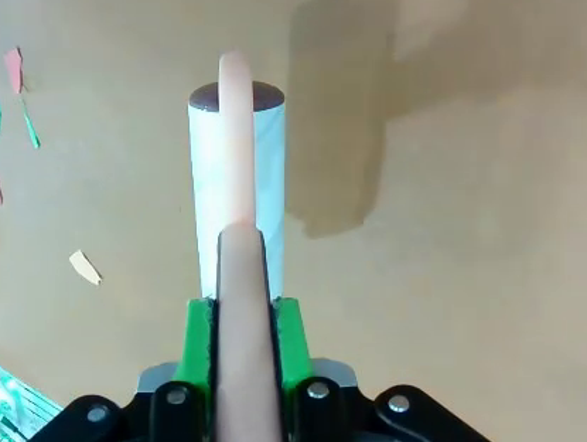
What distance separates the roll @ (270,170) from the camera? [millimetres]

The depth is 197 millimetres.

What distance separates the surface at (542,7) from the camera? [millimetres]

Its depth is about 201 millimetres.

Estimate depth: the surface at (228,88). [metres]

0.172 metres, roughly.

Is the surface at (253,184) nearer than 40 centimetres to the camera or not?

Yes.

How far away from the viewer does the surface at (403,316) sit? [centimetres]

29.1 centimetres from the camera.

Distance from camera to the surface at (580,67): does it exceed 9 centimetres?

Yes.

